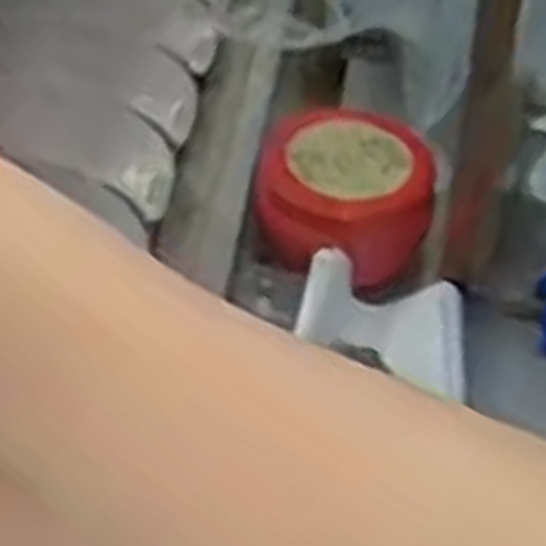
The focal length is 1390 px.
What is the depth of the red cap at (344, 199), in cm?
82.6
